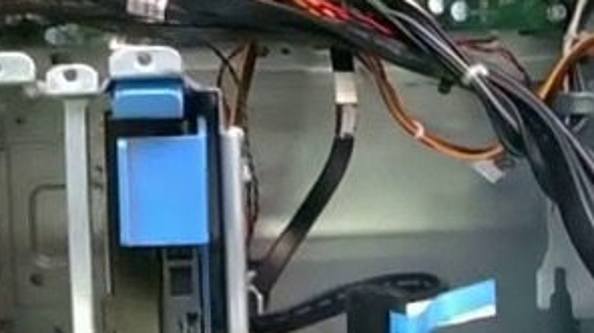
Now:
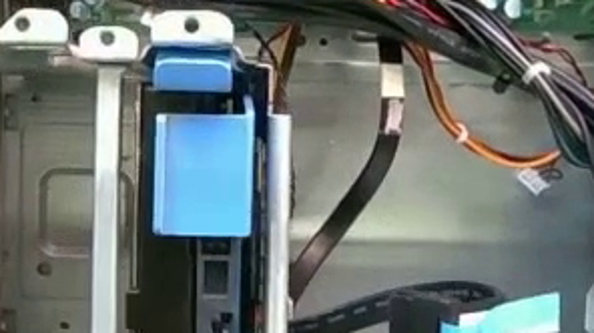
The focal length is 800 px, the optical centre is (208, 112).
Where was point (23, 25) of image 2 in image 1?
out of view
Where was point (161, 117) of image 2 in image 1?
[122, 142]
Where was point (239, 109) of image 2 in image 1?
[193, 130]
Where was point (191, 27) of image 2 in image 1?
[144, 60]
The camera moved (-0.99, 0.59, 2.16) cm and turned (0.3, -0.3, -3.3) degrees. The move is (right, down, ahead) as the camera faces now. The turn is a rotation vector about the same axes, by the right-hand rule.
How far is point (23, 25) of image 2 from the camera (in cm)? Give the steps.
Match in image 1: out of view, so can't triangulate
Depth by eye: about 16.9 cm
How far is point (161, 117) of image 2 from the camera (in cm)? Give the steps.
Match in image 1: (122, 142)
Lens distortion: small
Without the rotation = (122, 142) rotated by (-0.3, 0.3, 3.3) degrees = (125, 141)
Parallax in x = 125 - 161 = -36 px
Pixels from centre = 125 - 208 = -83 px
Depth = (focal length * move right - pixels from centre * move ahead) / parallax = (800 * (-0.99) - (-83) * 2.16) / (-36) = (-792 - (-179.28)) / (-36) = -612.72 / (-36) = 17.0 cm
